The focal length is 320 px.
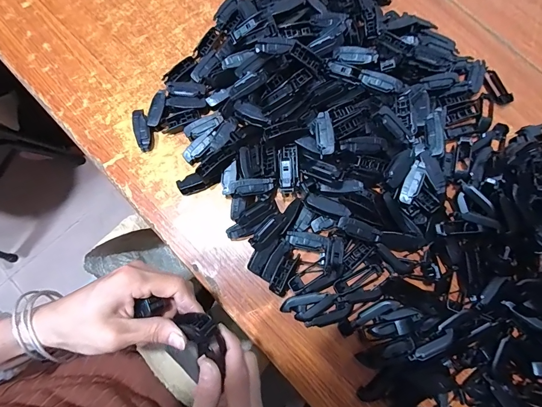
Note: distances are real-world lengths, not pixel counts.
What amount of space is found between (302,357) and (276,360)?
0.028m

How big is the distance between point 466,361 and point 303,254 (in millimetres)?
200

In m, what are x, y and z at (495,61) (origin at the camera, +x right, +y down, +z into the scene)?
(0.295, -0.186, 0.414)

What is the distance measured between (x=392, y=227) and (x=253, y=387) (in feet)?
0.705

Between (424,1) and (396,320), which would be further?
(424,1)

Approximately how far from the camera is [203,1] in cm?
43.2

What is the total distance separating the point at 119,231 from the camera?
0.407 m

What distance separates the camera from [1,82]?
609mm

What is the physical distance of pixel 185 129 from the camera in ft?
1.237

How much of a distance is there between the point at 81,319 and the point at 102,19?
0.395 metres

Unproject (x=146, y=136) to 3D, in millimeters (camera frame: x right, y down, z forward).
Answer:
(-149, -80, 376)

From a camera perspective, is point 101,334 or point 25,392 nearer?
point 101,334

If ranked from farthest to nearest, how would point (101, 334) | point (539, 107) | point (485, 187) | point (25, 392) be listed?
point (539, 107)
point (485, 187)
point (25, 392)
point (101, 334)

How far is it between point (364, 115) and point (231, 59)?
16.9 cm

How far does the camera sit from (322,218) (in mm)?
355

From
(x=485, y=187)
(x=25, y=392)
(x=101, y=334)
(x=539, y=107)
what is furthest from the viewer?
(x=539, y=107)

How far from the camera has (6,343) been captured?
243 millimetres

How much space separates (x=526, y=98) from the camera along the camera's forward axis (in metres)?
0.401

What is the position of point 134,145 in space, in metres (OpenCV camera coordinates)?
(-0.168, -0.072, 0.387)

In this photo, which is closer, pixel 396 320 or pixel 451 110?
pixel 396 320

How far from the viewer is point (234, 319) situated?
13.71 inches

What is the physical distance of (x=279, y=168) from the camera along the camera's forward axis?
1.133 ft

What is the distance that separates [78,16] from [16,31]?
8.1cm
